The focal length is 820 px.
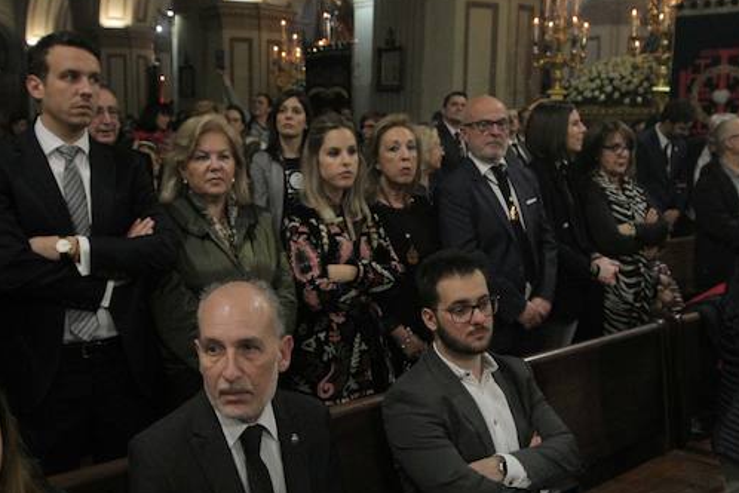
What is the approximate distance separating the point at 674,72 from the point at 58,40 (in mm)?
7453

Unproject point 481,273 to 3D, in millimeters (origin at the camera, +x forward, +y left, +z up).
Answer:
(2302, -317, -79)

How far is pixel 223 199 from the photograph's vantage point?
9.62ft

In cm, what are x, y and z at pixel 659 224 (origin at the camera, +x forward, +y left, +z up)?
(401, -143, 10)

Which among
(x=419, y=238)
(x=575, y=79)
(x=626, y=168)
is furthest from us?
(x=575, y=79)

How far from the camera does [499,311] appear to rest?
3488 mm

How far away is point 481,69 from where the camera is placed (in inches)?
412

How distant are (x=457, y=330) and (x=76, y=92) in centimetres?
134

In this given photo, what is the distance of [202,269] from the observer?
2.76m

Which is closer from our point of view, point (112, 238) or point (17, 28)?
point (112, 238)

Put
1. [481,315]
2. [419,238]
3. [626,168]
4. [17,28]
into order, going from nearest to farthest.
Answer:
[481,315] < [419,238] < [626,168] < [17,28]

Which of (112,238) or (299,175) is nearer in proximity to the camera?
(112,238)

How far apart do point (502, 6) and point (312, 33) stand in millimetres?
13080

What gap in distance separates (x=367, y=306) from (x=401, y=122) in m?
0.83

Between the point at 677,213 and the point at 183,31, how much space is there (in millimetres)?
12082

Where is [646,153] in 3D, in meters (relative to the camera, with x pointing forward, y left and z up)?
(5.87, -1.99, 0.66)

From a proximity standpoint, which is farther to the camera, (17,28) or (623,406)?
(17,28)

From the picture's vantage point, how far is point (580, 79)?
875cm

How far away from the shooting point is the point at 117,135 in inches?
179

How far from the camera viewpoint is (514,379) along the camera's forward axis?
8.06 ft

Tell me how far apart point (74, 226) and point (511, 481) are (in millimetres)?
1502

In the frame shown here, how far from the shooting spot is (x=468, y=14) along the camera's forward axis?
10.2m

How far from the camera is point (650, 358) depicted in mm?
3316
